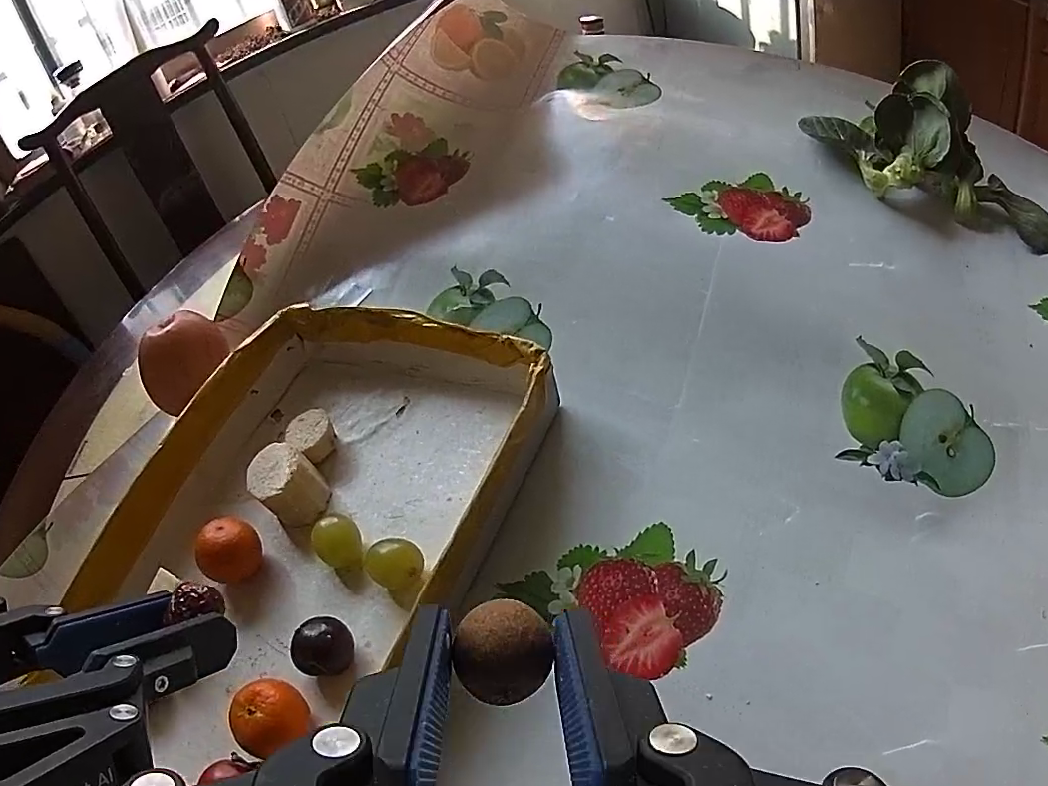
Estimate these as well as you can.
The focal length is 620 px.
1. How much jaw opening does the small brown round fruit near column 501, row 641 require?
2.0 centimeters
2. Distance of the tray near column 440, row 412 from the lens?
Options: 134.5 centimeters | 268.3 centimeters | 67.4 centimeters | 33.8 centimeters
33.8 centimeters
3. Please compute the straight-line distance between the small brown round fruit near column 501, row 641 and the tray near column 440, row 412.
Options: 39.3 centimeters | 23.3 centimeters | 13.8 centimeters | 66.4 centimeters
23.3 centimeters
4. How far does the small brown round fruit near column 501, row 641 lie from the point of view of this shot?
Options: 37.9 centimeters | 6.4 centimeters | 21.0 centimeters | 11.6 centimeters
11.6 centimeters
